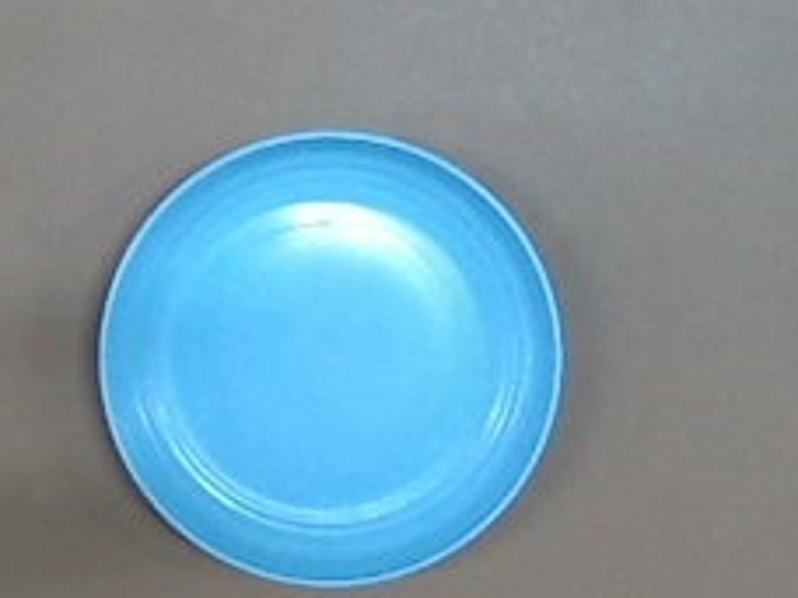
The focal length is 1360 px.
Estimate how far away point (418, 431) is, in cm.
59.8
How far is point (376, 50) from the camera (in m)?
0.590
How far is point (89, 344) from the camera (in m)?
0.604
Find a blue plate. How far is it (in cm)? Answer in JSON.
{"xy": [330, 326], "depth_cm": 59.6}
